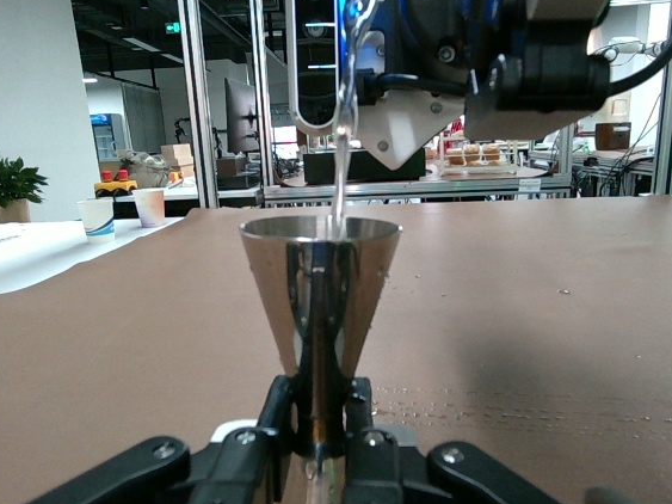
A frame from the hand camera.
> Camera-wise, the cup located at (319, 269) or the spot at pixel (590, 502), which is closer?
cup located at (319, 269)
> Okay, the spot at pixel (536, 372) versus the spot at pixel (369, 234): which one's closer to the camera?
spot at pixel (369, 234)
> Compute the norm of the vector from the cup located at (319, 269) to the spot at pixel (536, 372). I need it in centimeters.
28.3
